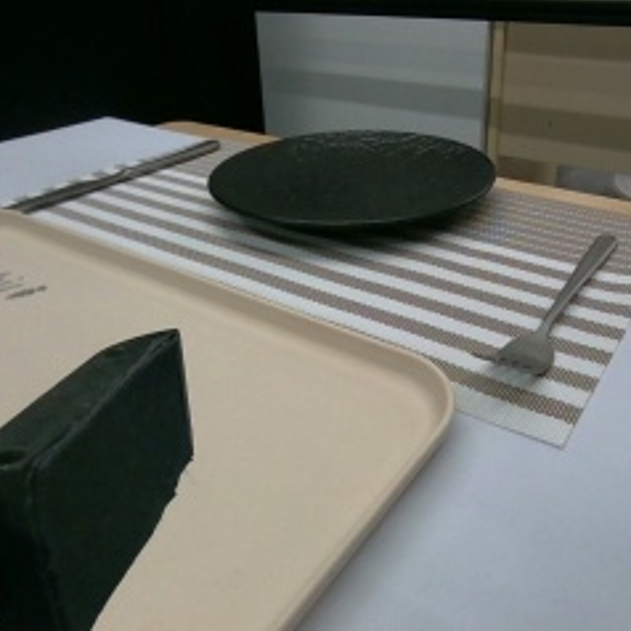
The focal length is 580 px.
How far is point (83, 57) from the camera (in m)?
1.019
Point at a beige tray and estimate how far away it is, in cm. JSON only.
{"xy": [322, 409], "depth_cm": 23.2}
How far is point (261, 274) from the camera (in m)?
0.335
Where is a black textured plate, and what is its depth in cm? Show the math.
Location: (361, 178)
Endpoints: (208, 180), (491, 180)
Size in pixels = 491 − 208 = 283 px
Physical size ≈ 20.2 cm
Distance = focal length × physical size / size in pixels = 580 × 20.2 / 283 = 41.4 cm
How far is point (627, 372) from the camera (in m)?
0.254
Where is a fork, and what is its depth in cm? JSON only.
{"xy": [528, 351], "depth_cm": 26.4}
